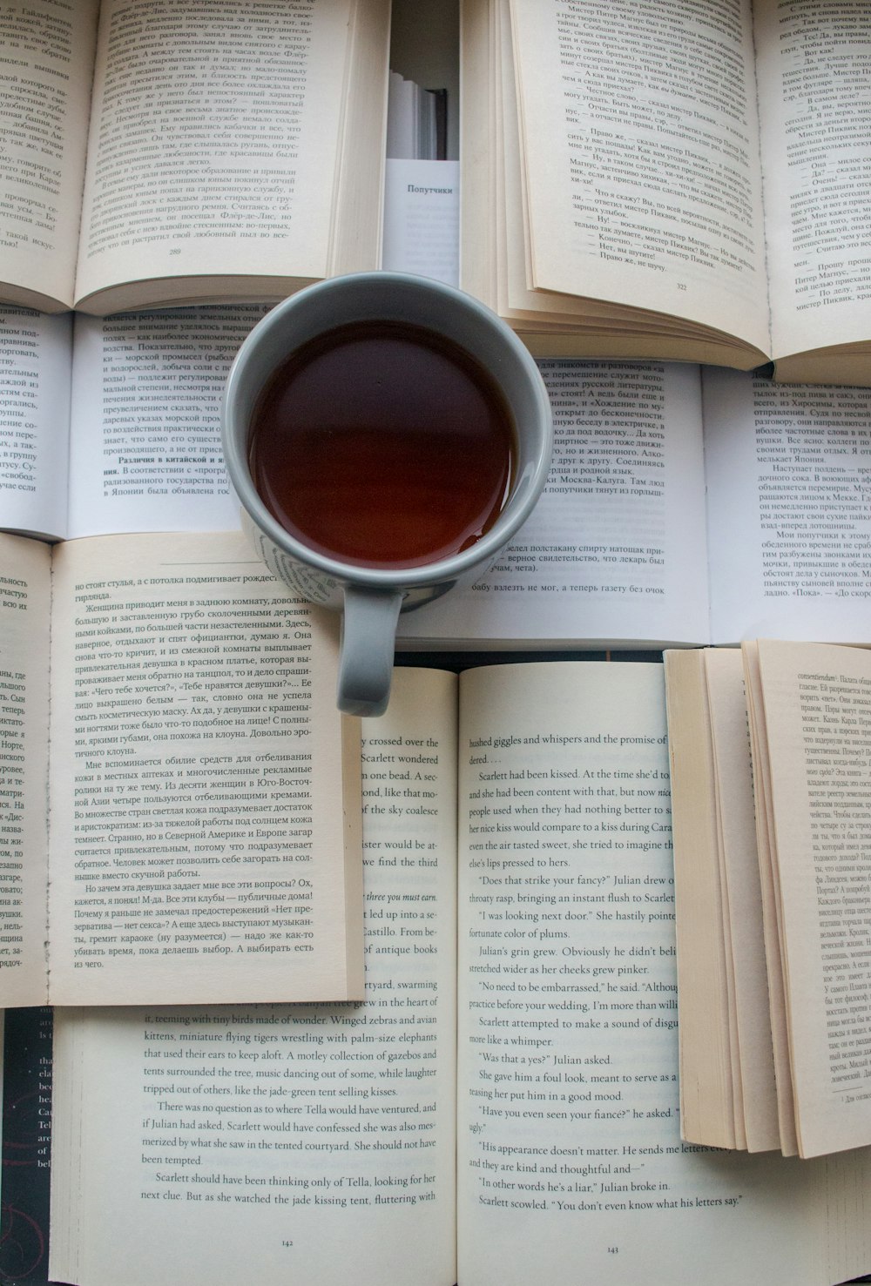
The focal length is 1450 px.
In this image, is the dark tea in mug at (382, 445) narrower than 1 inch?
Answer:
No
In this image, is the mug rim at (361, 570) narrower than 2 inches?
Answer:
No
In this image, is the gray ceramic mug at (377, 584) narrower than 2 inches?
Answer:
No
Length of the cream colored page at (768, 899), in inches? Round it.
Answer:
I'd guess 6 inches.
